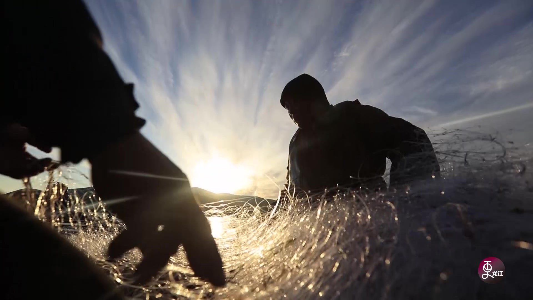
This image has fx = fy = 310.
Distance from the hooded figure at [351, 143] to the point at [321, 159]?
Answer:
0.16 metres.
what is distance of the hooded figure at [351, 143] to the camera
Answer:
1.47 metres.
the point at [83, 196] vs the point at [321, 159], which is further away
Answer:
The point at [321, 159].
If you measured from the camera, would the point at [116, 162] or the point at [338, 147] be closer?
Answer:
The point at [116, 162].
